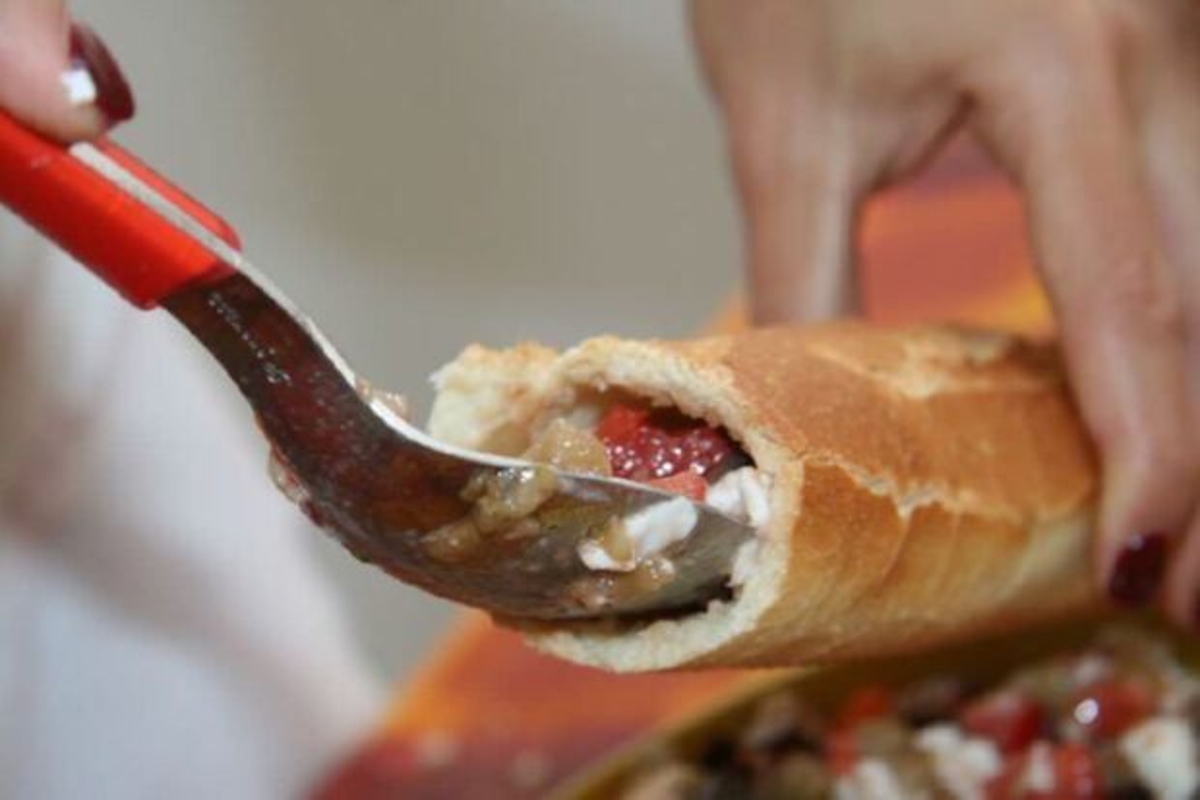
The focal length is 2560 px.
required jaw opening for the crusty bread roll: 0.06 m
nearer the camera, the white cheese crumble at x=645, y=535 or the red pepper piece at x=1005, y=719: the white cheese crumble
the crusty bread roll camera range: 0.41 m
